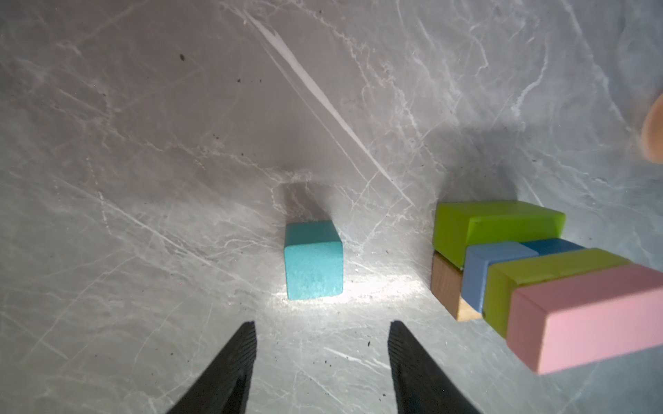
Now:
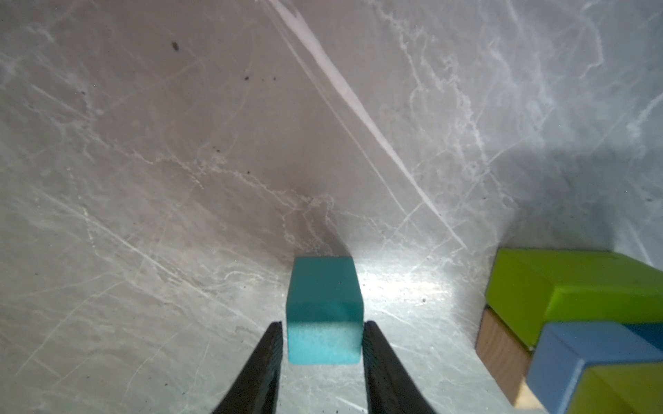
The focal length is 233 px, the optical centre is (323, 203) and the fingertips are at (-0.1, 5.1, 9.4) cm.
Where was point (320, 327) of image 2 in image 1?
[311, 265]
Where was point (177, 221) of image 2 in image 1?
[183, 198]
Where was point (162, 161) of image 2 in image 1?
[170, 148]
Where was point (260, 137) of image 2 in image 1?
[251, 125]
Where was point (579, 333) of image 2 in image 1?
[488, 248]
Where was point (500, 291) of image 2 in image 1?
[441, 235]
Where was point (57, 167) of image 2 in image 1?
[77, 157]
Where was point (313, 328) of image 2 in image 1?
[306, 267]
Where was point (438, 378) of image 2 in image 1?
[405, 319]
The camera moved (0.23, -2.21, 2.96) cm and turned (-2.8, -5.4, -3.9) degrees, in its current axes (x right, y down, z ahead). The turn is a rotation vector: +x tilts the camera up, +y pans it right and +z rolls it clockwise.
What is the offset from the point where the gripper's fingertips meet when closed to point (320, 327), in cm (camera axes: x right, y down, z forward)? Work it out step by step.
Match in image 1: (311, 265)
Lens distortion: small
With the camera's turn undone = (311, 265) rotated by (2.8, 5.4, 3.9) degrees = (329, 253)
Disparity in y = 253 - 327 = -74 px
Pixels from centre = 253 - 203 = 50 px
Depth = (focal length · move down - pixels from centre · move ahead) / disparity = (233 · (-2.21) - 50 · 2.96) / (-74) = (-514.93 - 148) / (-74) = -662.93 / (-74) = 9.0 cm
Right of the camera ≈ -0.1 cm
Down from the camera ≈ 4.5 cm
Offset = (right, down, depth) - fingertips = (-0.1, 4.5, 9.0) - (-0.1, 5.1, 9.4) = (0.0, -0.6, -0.4) cm
Between the fingers? yes
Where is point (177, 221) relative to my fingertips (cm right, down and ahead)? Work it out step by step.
Match in image 1: (183, 198)
Lens distortion: small
With the camera's turn undone = (183, 198) rotated by (2.8, 5.4, 3.9) degrees = (212, 179)
Disparity in y = 179 - 221 = -42 px
Pixels from centre = 179 - 203 = -24 px
Depth = (focal length · move down - pixels from centre · move ahead) / disparity = (233 · (-2.21) - (-24) · 2.96) / (-42) = (-514.93 - (-71.04)) / (-42) = -443.89 / (-42) = 10.6 cm
Right of the camera = (x - centre x) · depth / focal length = (177 - 323) · 10.6 / 233 = -6.6 cm
Down from the camera = (y - centre y) · depth / focal length = (221 - 203) · 10.6 / 233 = 0.8 cm
Offset = (right, down, depth) - fingertips = (-6.6, 0.8, 10.6) - (-0.1, 5.1, 9.4) = (-6.5, -4.3, 1.2) cm
Between the fingers? no
